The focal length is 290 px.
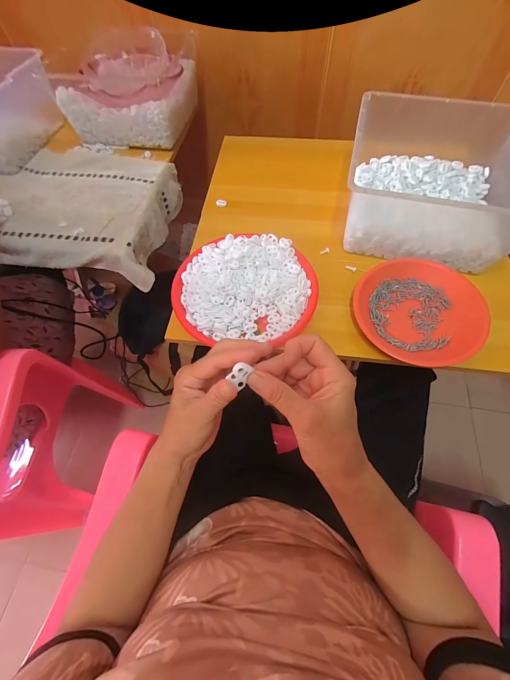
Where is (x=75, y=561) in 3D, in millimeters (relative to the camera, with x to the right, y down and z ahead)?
(-222, 273, 353)

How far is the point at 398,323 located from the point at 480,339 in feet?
0.362

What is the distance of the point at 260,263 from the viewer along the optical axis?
497 mm

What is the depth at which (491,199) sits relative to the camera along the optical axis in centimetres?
56.2

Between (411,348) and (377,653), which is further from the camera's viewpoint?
(411,348)

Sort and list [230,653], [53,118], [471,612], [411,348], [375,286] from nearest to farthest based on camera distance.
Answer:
[230,653] → [471,612] → [411,348] → [375,286] → [53,118]

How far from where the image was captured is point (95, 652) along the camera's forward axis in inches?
9.48

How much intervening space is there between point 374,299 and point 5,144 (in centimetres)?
83.7

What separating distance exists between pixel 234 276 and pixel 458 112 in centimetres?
51.2

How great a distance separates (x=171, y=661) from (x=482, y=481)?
887mm

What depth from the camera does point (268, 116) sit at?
82.8 cm

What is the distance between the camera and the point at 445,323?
0.456 meters

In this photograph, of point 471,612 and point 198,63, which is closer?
point 471,612

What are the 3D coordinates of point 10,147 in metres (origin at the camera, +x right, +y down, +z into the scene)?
(-0.539, -0.424, 0.628)

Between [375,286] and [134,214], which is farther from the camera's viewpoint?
[134,214]

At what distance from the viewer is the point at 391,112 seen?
1.771ft

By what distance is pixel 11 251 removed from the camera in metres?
0.583

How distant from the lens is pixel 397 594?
26.5 cm

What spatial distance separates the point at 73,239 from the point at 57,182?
182mm

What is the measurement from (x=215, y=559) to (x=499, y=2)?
1.074 meters

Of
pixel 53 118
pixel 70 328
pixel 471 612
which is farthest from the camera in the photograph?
pixel 53 118

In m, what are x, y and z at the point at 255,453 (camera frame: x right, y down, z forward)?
(0.001, 0.178, 0.448)

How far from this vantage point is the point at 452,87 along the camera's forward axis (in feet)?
2.282
